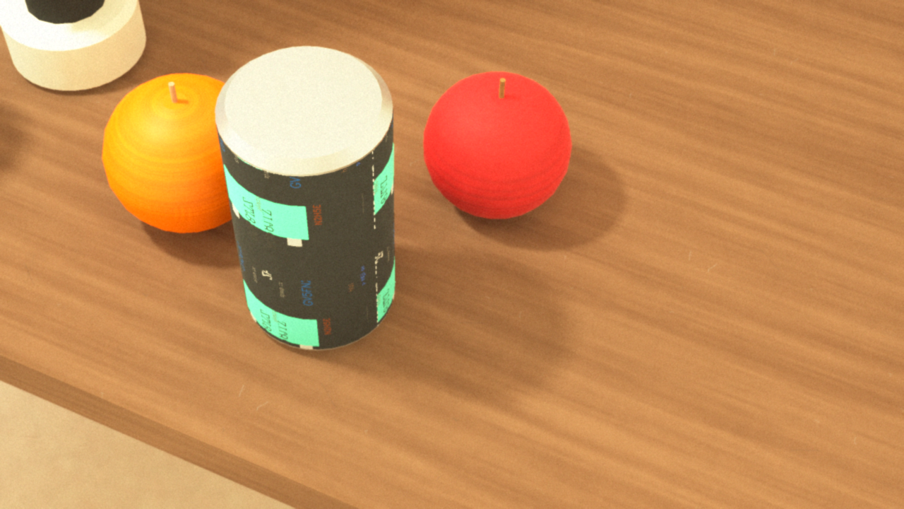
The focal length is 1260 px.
Say the depth of the can seen at <311, 194>.
(1) 0.227 metres
(2) 0.457 metres
Answer: (2) 0.457 metres
From where this photo was taken, how far away is the spot at <35, 172>?
(1) 0.600 metres
(2) 2.003 metres
(3) 1.097 metres
(4) 3.658 metres
Answer: (1) 0.600 metres
Let me check the distance from the spot at <89, 313> to the can seen at <311, 194>.
(1) 0.151 metres
(2) 0.287 metres
Answer: (1) 0.151 metres
Is the spot at <89, 313> out past 0.33 metres from the camera?
(1) No
(2) Yes
Answer: (2) Yes
Which is nearer to the camera, would you say: the spot at <539, 315> or the spot at <193, 467>?
(1) the spot at <193, 467>
(2) the spot at <539, 315>
Answer: (2) the spot at <539, 315>
